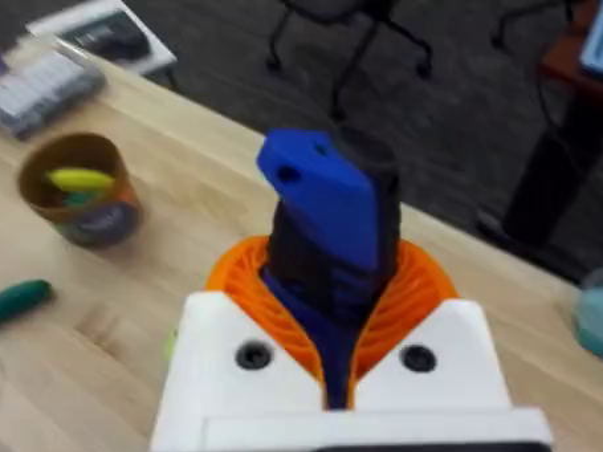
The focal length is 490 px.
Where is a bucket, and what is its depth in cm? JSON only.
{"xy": [97, 223], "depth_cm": 64.5}
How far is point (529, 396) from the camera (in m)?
0.578
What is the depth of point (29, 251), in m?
0.695
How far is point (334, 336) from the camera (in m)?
0.166
